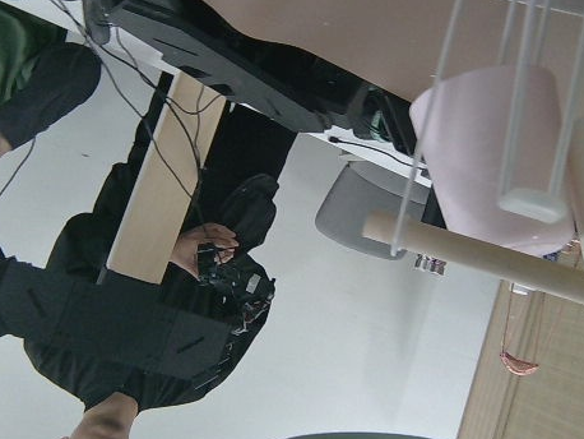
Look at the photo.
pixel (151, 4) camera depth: 0.63 m
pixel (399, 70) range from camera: 0.56 m
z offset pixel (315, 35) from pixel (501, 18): 0.16 m
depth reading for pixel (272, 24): 0.59 m
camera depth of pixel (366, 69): 0.59 m
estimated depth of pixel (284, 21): 0.56 m
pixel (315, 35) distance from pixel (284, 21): 0.03 m
